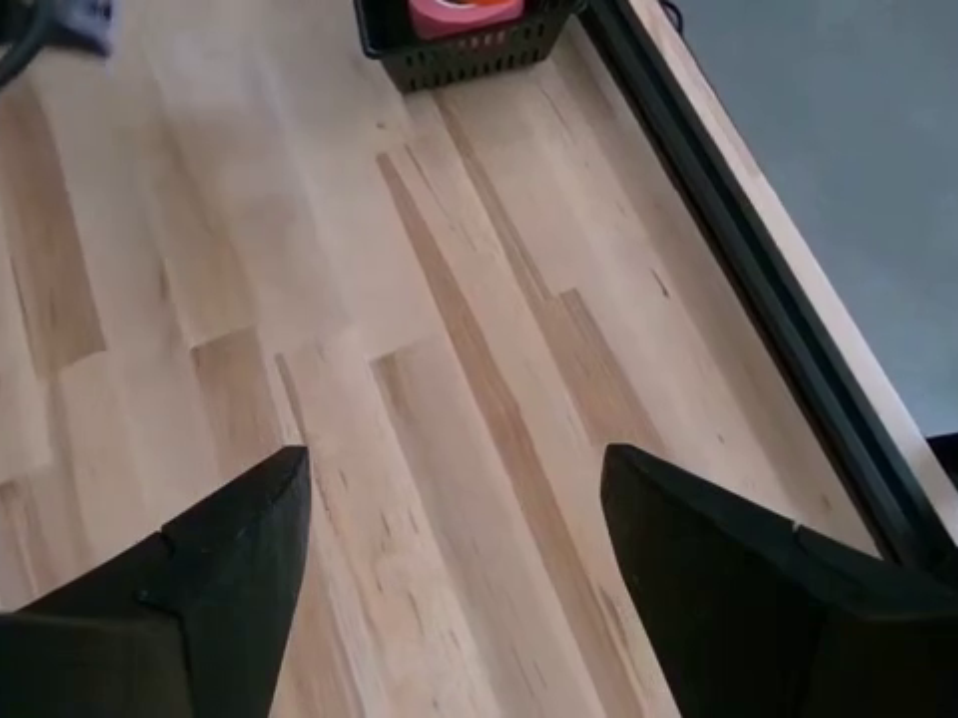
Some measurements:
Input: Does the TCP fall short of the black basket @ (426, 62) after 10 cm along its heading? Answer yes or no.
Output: Yes.
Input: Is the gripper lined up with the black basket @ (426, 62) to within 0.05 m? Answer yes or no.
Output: No.
